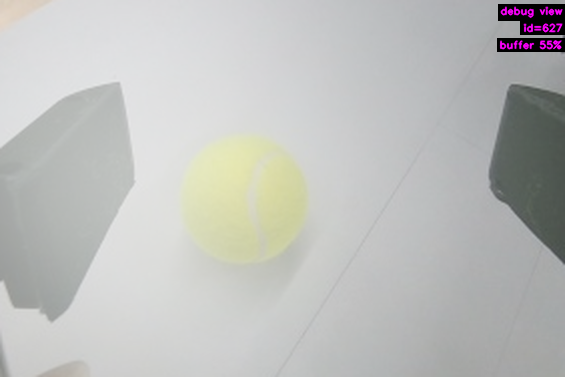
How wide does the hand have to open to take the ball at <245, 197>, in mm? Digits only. 62
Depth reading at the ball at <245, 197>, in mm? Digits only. 198
